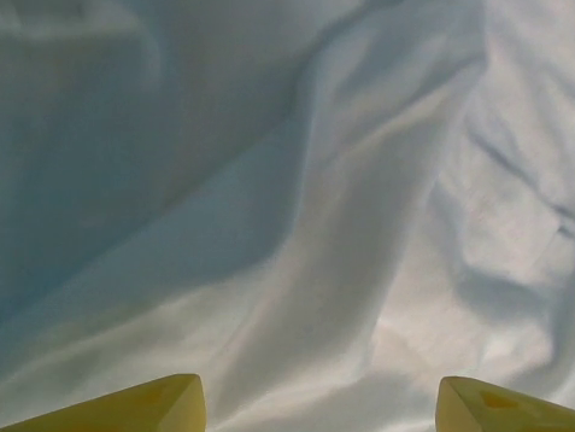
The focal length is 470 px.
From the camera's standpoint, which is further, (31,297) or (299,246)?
(299,246)

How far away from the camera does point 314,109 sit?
13.8 cm

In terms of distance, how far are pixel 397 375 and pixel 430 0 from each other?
0.129m

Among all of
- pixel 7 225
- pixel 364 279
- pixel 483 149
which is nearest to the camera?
pixel 7 225

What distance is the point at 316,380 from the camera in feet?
0.484

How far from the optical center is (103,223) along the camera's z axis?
11.4 cm

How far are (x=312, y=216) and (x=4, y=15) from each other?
8.8 centimetres

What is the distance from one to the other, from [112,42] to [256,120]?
0.129 feet

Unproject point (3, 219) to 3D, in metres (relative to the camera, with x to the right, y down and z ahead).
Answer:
(-0.062, 0.001, 0.104)

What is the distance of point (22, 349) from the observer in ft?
0.355

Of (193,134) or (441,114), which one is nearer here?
(193,134)

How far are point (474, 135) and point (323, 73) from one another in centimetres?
6.9

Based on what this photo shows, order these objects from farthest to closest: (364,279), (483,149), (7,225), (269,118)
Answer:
(483,149), (364,279), (269,118), (7,225)

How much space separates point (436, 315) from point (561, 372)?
0.088m

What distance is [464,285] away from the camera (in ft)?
0.578

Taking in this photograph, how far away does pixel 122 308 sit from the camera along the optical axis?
0.387ft

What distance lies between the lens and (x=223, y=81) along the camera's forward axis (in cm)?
12.5

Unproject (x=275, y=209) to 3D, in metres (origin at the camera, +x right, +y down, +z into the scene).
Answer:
(-0.003, -0.002, 0.135)

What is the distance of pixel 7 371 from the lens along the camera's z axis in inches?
4.23

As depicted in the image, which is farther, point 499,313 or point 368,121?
point 499,313

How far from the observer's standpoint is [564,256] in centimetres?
20.7

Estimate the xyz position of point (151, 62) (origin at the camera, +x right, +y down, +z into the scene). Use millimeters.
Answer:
(-33, -37, 116)

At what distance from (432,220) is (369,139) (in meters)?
0.040
